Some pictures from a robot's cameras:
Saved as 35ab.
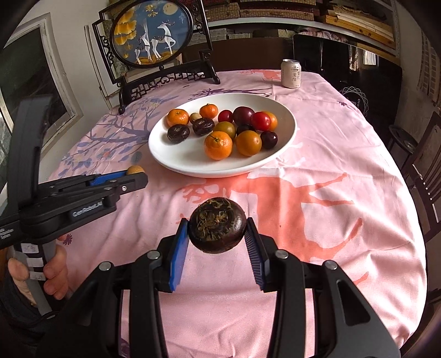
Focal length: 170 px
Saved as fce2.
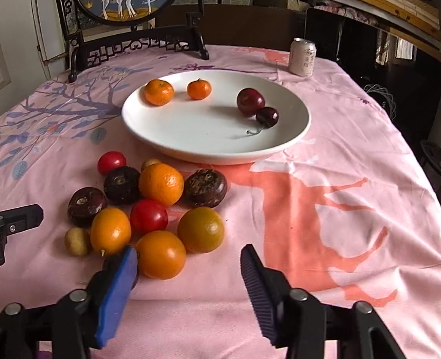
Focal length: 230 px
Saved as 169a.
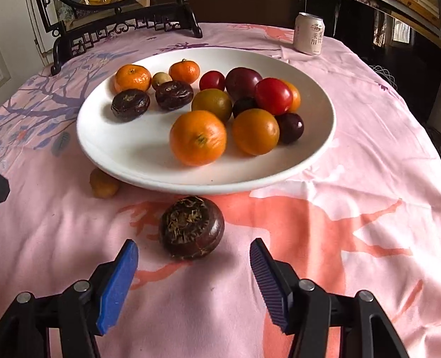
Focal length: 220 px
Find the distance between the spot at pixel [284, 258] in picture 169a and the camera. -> Roughly 129 millimeters.
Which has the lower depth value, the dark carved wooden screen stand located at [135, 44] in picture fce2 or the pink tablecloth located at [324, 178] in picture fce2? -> The pink tablecloth is closer.
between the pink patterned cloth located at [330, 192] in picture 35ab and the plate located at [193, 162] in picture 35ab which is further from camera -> The plate is the more distant one.
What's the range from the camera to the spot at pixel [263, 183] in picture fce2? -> Approximately 241 millimeters.
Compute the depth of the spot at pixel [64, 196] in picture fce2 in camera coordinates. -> 213 millimeters from the camera.
